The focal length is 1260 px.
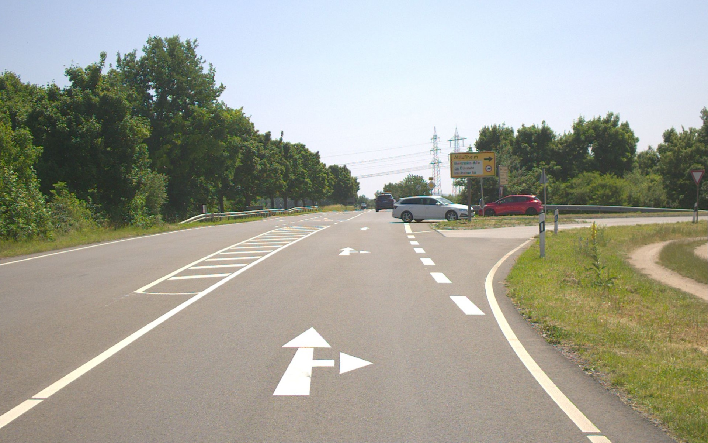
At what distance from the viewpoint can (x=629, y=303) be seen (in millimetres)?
18595

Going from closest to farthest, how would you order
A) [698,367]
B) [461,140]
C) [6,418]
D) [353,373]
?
[6,418], [353,373], [698,367], [461,140]

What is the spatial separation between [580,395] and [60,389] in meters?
4.03

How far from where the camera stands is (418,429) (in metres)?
8.37

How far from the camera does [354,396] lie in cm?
969

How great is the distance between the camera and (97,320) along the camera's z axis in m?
14.9

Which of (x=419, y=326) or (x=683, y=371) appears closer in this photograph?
(x=683, y=371)

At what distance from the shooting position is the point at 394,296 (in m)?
18.9

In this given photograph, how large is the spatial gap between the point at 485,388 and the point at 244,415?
229 cm

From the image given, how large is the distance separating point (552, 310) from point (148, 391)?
8231mm

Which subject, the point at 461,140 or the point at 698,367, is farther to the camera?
the point at 461,140

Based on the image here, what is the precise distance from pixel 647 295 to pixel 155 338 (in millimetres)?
10304

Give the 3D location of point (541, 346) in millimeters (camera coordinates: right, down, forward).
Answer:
(1936, 1313, 12888)

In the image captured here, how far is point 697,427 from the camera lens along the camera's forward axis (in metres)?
8.26

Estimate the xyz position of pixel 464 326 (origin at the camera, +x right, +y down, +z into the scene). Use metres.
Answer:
(1.31, 1.27, 14.70)

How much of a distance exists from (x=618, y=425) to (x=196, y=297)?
10.6 metres

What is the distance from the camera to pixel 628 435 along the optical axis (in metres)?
8.04

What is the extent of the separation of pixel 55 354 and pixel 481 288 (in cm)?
1040

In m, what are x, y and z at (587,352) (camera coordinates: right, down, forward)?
(2.36, 1.34, 12.61)

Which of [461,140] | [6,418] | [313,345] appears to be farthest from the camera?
[461,140]

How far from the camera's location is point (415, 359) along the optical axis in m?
11.8

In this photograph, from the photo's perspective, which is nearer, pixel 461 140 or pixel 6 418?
pixel 6 418

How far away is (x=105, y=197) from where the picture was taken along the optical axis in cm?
6187
